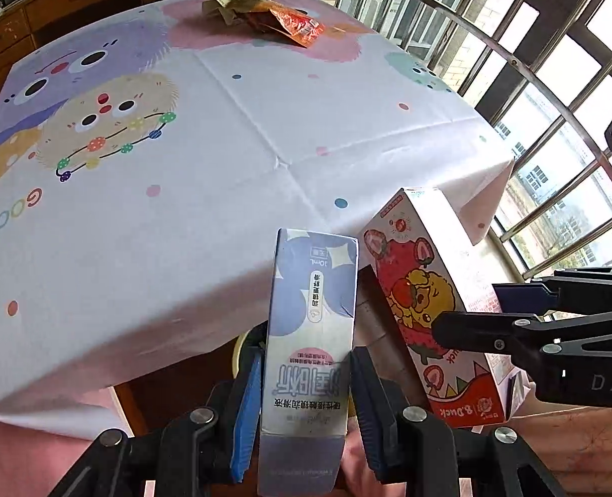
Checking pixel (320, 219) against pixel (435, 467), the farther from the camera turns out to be pixel (320, 219).
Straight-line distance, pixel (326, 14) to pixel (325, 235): 560 mm.
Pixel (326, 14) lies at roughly 470 mm from the camera.
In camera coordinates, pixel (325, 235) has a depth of 137 mm.
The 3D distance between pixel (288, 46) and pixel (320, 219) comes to 293 mm.
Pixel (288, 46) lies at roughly 365 mm from the camera.
